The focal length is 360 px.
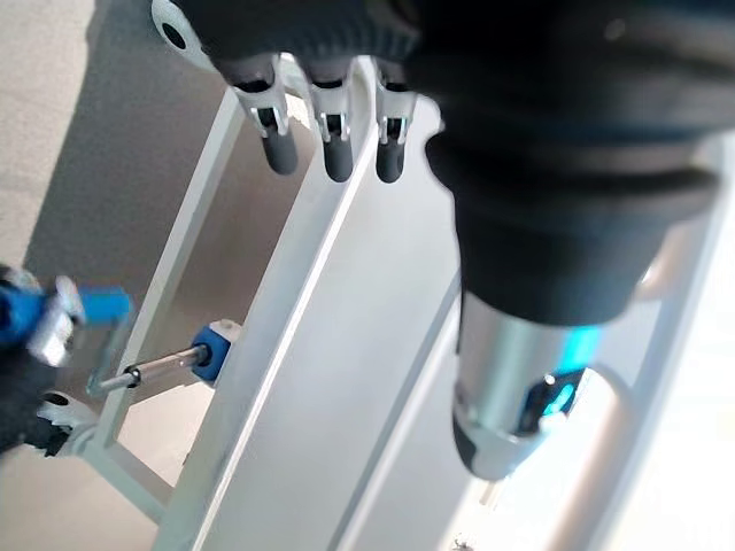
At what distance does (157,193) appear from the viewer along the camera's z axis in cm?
67.9

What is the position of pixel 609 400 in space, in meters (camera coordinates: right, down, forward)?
(0.158, 0.070, 0.244)

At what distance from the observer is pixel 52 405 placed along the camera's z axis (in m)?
0.544

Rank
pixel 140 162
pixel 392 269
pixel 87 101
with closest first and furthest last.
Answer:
1. pixel 392 269
2. pixel 87 101
3. pixel 140 162

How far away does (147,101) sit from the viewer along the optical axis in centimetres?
59.8

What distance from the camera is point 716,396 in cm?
23.4

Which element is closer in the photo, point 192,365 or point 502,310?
point 502,310

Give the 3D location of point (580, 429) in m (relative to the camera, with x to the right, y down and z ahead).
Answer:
(0.140, 0.092, 0.248)

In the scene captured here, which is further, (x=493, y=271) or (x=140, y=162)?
(x=140, y=162)

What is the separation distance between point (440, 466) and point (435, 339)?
0.079 m

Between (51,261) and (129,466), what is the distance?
0.349 m

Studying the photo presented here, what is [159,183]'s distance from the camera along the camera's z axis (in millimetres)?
672

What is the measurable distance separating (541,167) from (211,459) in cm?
36.4

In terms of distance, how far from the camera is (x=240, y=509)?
0.914ft

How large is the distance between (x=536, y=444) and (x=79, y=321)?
10.23 inches

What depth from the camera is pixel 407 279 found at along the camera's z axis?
25.6 centimetres

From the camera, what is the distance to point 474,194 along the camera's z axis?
6.2cm

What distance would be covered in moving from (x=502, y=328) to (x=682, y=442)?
0.254m

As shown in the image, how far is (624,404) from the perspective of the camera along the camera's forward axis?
0.241 meters

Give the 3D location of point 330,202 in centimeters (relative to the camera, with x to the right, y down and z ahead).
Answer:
(-3.9, -7.9, 30.1)

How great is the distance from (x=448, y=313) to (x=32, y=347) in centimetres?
24.1

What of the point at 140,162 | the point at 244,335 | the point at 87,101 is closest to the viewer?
the point at 244,335

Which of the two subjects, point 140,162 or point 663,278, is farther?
point 140,162
